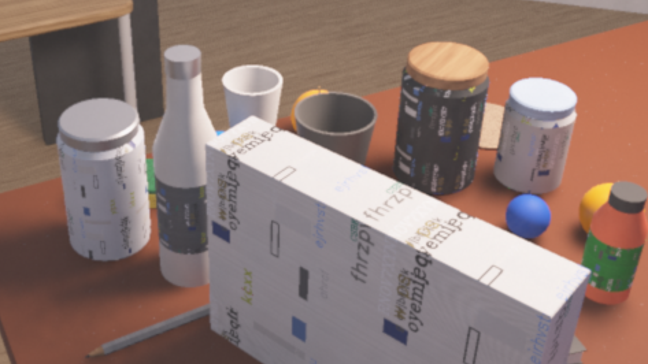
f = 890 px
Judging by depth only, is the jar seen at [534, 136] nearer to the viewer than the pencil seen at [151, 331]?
no
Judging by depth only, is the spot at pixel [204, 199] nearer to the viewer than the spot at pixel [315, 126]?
yes
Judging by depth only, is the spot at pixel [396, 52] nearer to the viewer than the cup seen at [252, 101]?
no
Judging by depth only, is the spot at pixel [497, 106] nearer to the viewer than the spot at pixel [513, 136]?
no
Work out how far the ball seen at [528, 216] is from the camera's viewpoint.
897 mm
